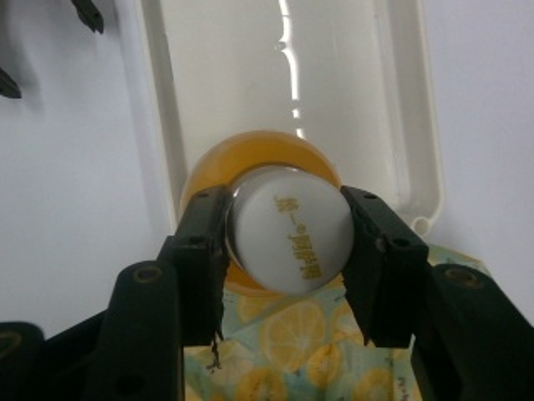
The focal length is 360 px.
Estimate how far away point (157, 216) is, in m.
0.28
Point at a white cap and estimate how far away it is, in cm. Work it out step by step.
Location: (289, 236)
Edge pixels: (231, 215), (350, 248)
Span in the image = sqrt((350 - 231)**2 + (248 - 215)**2) = 123 px
Physical span ~ 3.1 cm
Depth = focal length * physical span / span in the image = 360 * 3.1 / 123 = 9.1 cm
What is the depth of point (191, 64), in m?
0.27
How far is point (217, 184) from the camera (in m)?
0.13
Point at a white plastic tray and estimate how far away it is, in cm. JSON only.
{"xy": [304, 67], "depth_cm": 28.8}
